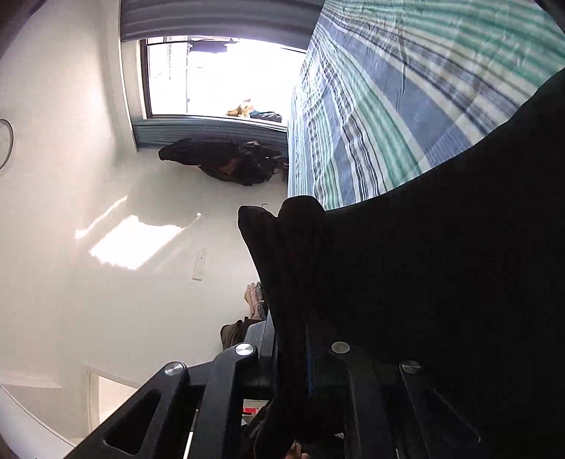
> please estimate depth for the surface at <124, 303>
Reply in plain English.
Roughly 5.5 ft from the viewpoint.
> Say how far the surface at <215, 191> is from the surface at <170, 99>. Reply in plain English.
5.3 ft or so.
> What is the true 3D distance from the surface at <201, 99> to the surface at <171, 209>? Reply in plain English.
5.7 ft
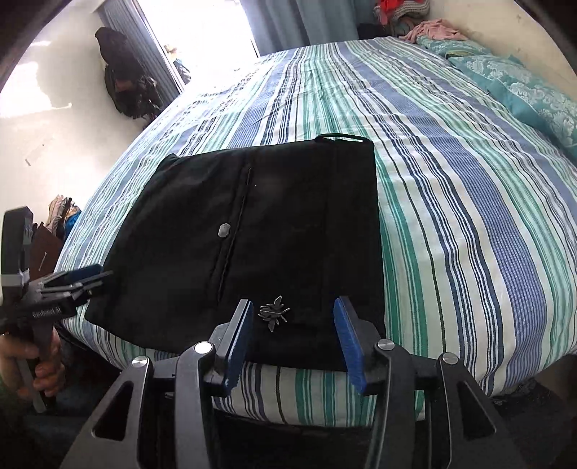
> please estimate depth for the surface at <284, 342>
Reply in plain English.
Roughly 0.4 ft from the viewpoint.
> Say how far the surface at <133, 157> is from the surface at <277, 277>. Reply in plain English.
2.5 ft or so.
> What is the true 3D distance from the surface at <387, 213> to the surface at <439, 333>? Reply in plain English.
0.4 ft
